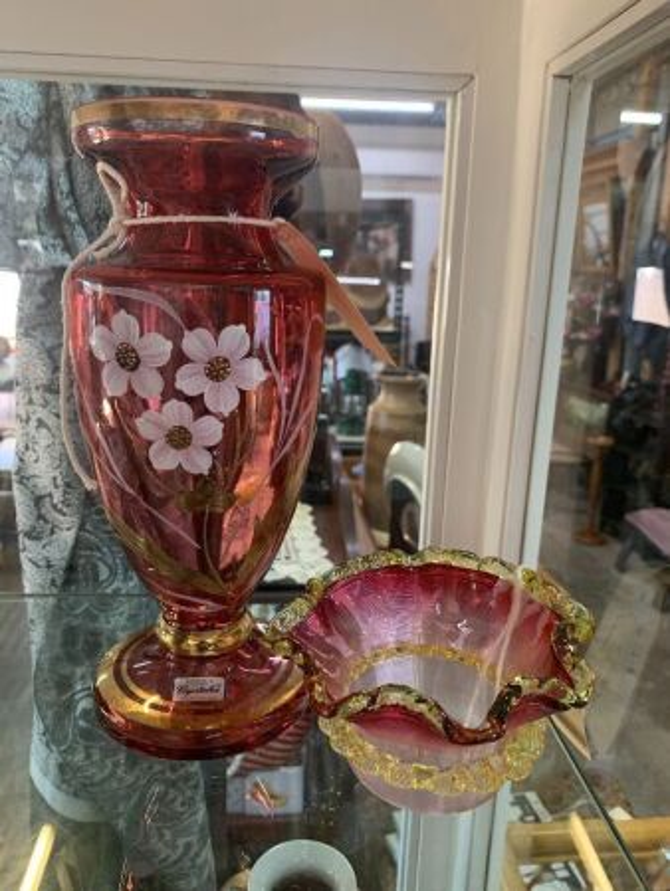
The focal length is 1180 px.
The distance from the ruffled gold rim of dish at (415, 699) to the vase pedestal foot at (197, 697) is 161mm.
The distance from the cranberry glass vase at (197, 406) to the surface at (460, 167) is 193mm.
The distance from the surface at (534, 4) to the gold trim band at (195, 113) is 189mm.
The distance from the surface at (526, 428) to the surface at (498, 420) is 19mm.
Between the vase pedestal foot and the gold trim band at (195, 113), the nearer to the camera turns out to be the gold trim band.
